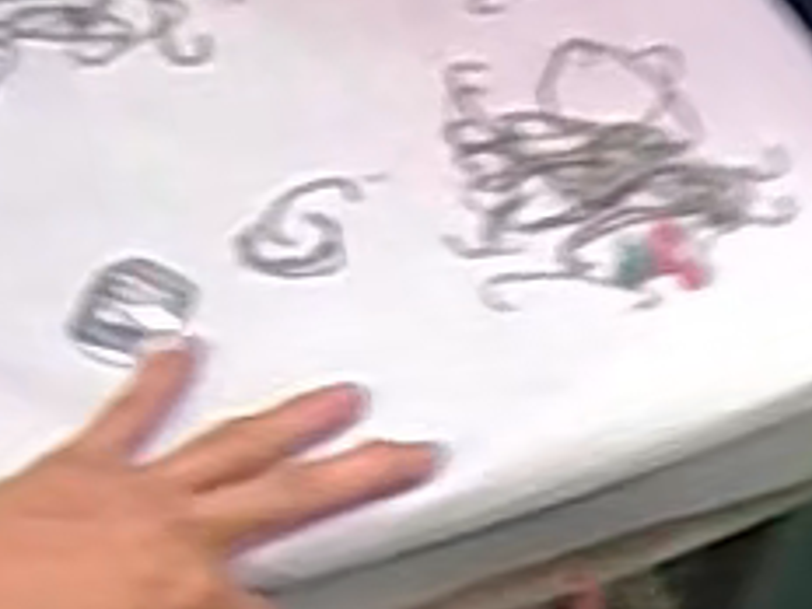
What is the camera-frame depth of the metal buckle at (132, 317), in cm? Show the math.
Opposite edges: (155, 259), (109, 364)
Actual size across the line of sight ≈ 3.5 cm
Apparent size = √((155 - 109)² + (364 - 259)²) = 115 px
Focal length ≈ 2020 px
Depth = focal length × actual size / apparent size = 2020 × 3.5 / 115 = 61.5 cm
